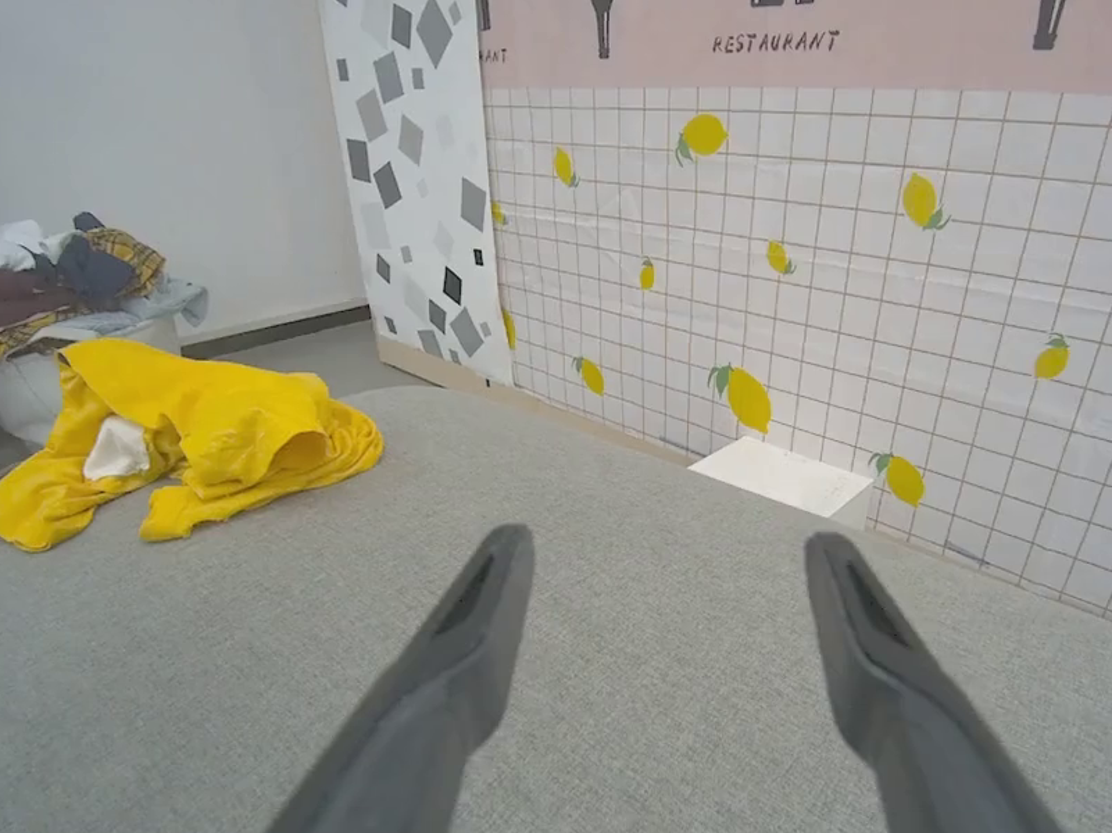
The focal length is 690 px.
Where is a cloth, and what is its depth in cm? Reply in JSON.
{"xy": [250, 433], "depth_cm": 41.3}
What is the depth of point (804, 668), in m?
0.314
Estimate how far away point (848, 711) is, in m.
0.086
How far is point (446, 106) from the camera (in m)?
1.203
